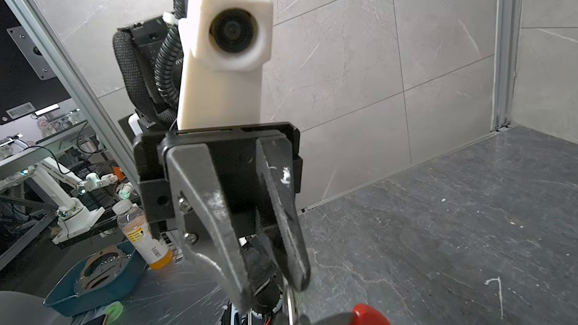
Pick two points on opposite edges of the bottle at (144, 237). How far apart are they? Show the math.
True size ≈ 20.3 cm
Endpoints: (118, 201), (164, 265)
Size in pixels = √((164 - 118)² + (265 - 201)²) = 79 px
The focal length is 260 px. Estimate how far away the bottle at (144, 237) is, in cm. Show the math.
Distance = focal length · true size / size in pixels = 260 · 20.3 / 79 = 66.8 cm
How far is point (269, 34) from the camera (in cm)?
12.7
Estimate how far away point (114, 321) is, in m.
0.63
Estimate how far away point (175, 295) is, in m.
0.64
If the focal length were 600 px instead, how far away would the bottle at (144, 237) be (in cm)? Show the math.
Distance = focal length · true size / size in pixels = 600 · 20.3 / 79 = 154.2 cm
